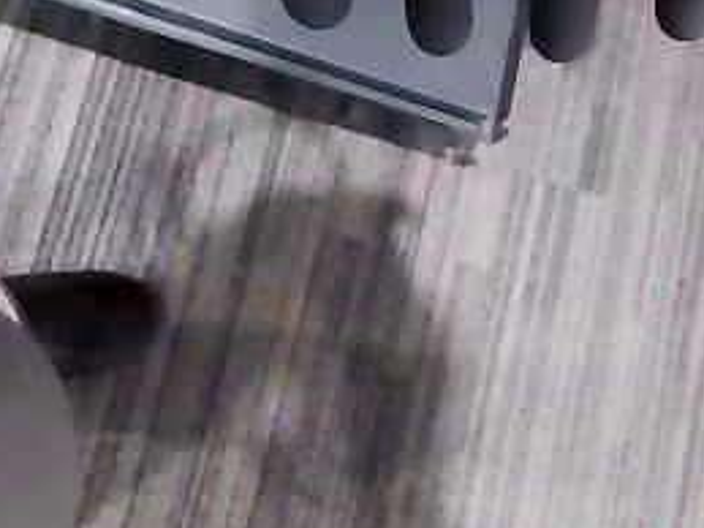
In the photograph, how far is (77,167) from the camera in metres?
0.601

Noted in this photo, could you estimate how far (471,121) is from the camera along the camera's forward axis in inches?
20.08

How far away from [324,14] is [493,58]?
372 millimetres

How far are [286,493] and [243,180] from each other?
8.80 inches

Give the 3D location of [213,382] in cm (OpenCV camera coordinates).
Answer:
(-9.1, 8.1, 61.0)

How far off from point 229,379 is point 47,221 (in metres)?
0.156

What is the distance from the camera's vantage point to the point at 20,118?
0.597 meters

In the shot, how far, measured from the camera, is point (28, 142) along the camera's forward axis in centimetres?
59.7

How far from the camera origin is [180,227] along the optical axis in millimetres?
608

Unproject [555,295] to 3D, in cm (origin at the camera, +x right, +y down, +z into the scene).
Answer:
(16.3, 2.5, 64.7)

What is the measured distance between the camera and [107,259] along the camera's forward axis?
601 millimetres

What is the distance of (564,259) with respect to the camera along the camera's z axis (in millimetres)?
649

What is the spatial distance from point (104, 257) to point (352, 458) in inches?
8.62

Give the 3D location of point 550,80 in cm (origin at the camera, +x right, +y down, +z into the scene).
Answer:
(16.2, -15.1, 65.6)

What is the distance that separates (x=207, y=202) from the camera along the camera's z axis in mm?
612

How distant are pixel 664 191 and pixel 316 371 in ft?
1.059

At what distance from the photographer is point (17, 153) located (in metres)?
0.596

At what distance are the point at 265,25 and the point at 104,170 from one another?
17.6 centimetres
